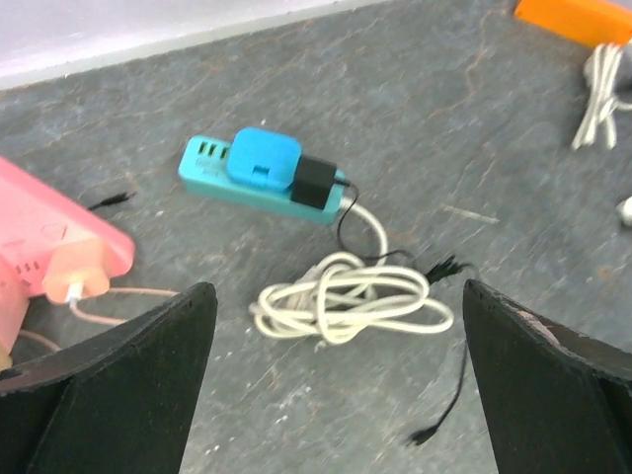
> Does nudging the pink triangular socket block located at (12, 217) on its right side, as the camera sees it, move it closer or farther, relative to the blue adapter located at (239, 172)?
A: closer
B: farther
B
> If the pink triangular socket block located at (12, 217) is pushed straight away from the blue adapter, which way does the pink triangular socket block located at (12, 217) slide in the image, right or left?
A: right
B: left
B
